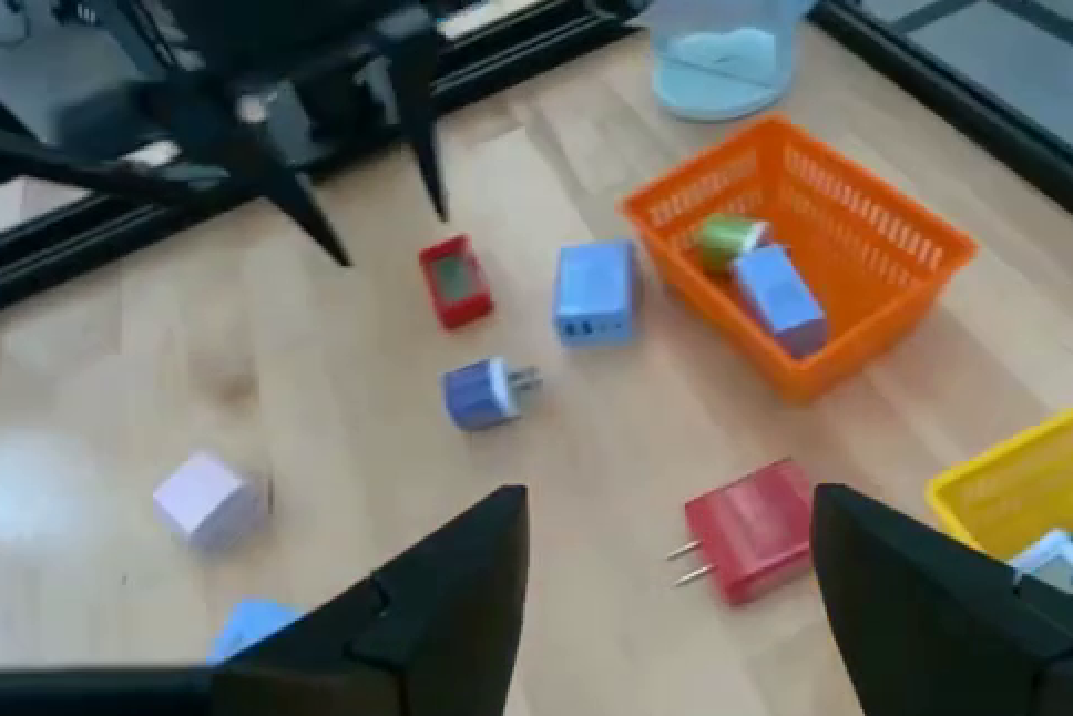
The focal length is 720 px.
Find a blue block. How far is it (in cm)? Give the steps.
Position in the image: (597, 280)
Edges: (594, 244), (594, 344)
Size in the image = 344 - 244 = 100 px
Real size ≈ 6.0 cm
Depth = focal length × real size / size in the image = 720 × 6.0 / 100 = 43.2 cm
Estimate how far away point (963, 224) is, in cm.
42.0
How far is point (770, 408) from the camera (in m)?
0.376
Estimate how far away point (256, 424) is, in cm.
44.0
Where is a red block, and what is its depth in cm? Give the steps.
Position in the image: (750, 519)
Edges: (738, 481), (784, 582)
Size in the image = √((784 - 738)² + (582 - 481)²) = 111 px
Real size ≈ 4.8 cm
Depth = focal length × real size / size in the image = 720 × 4.8 / 111 = 31.1 cm
